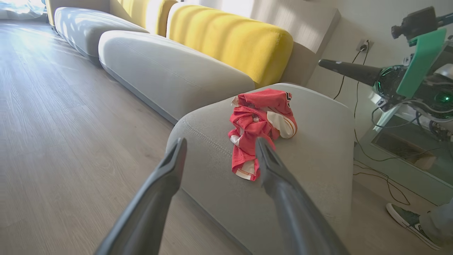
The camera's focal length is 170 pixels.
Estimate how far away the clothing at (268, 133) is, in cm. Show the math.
Physical size ≈ 19.6 cm
Endpoints: (229, 137), (296, 131)
Apparent size = sqrt((296 - 229)^2 + (137 - 131)^2) = 67 px
Distance from the camera = focal length * physical size / apparent size = 170 * 19.6 / 67 = 49.7 cm
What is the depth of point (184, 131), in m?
0.534
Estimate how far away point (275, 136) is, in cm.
48.4
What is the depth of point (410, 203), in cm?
101.6
